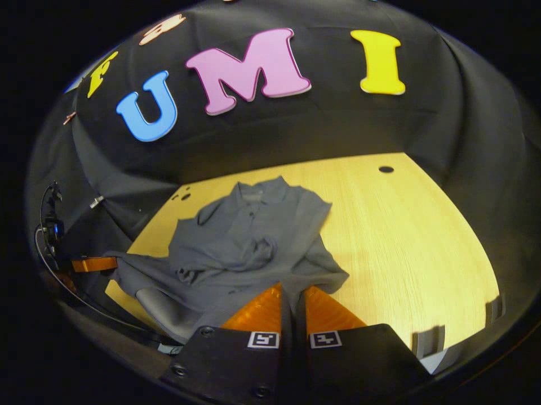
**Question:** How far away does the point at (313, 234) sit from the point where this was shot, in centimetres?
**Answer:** 34.7 cm.

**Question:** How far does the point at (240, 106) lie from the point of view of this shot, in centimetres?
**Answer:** 51.1 cm.

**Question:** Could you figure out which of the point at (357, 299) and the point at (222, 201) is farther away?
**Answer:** The point at (222, 201).

